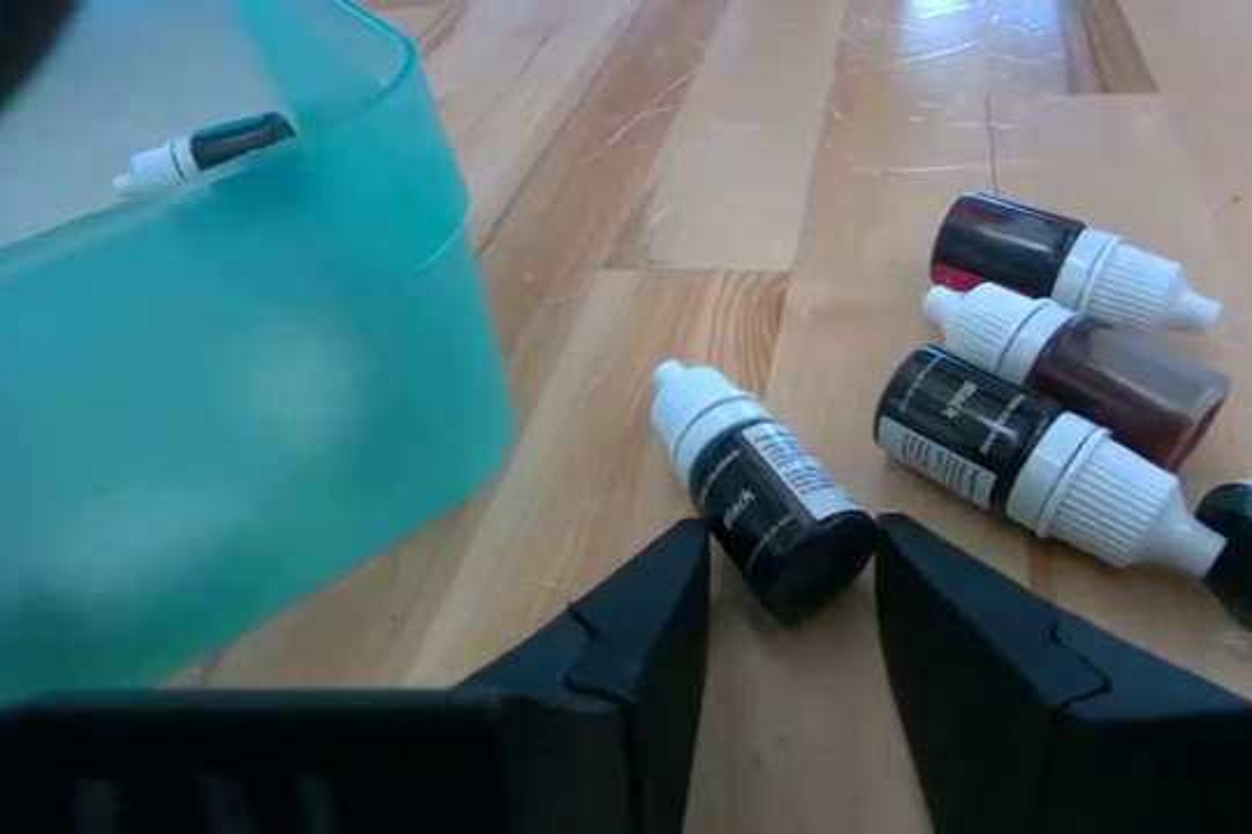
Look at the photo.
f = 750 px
farther one between the small food coloring bottle @ (1009,244) and the translucent green tray @ (246,406) ... the small food coloring bottle
viewer distance to the dark bottle @ (794,529) ... 0.10 m
